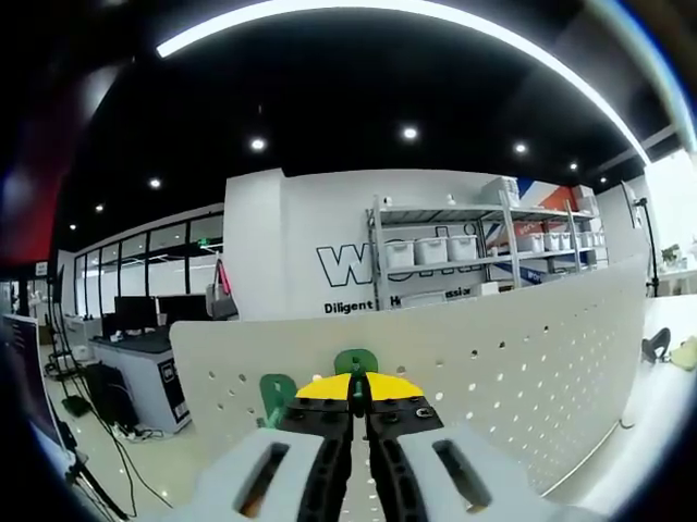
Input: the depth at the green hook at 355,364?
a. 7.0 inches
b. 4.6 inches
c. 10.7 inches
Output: b. 4.6 inches
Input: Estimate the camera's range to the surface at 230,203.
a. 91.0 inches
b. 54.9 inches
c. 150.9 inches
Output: a. 91.0 inches
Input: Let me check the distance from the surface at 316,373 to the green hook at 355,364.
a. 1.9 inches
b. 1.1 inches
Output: b. 1.1 inches
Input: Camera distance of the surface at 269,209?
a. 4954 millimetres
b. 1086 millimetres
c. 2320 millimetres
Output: c. 2320 millimetres
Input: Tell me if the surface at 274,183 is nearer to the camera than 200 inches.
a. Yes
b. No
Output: a. Yes
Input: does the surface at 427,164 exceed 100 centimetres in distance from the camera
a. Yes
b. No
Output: a. Yes
